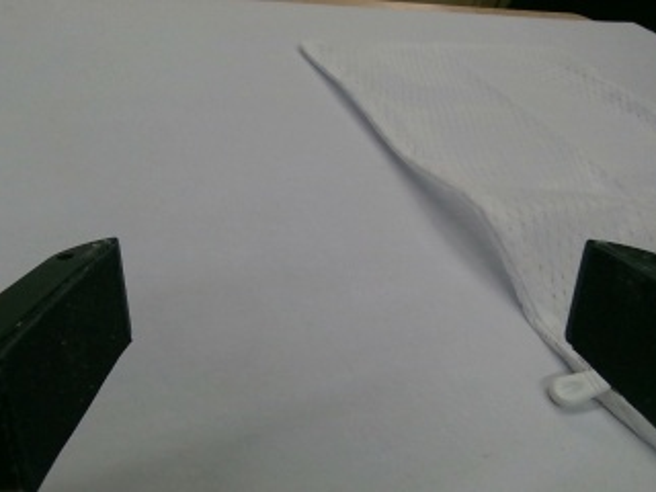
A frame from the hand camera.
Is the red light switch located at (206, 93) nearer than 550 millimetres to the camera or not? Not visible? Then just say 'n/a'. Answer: n/a
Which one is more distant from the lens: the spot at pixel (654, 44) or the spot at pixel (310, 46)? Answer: the spot at pixel (654, 44)
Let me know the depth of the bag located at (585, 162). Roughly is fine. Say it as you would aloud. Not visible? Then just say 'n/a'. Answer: three hundred fifteen millimetres
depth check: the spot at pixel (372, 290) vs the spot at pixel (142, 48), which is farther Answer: the spot at pixel (142, 48)
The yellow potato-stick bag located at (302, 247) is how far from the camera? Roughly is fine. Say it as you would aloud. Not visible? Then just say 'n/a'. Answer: n/a
